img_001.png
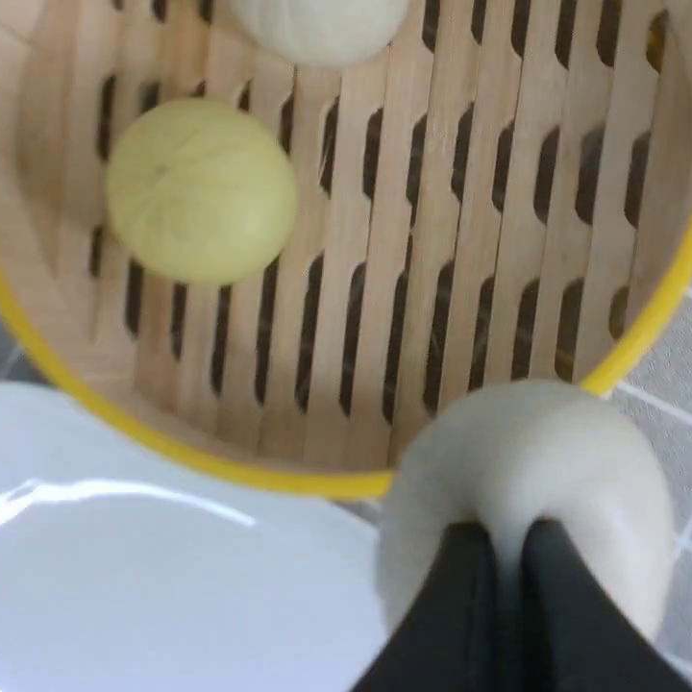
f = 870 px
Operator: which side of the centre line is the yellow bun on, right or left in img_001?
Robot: Left
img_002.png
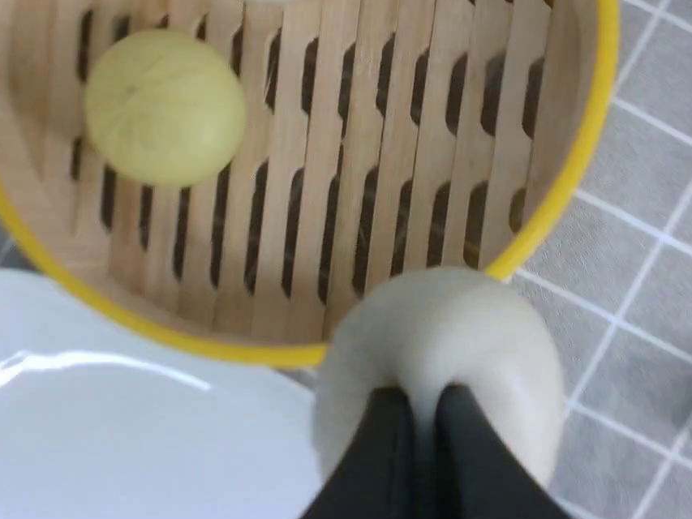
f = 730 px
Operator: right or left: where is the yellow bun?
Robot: Left
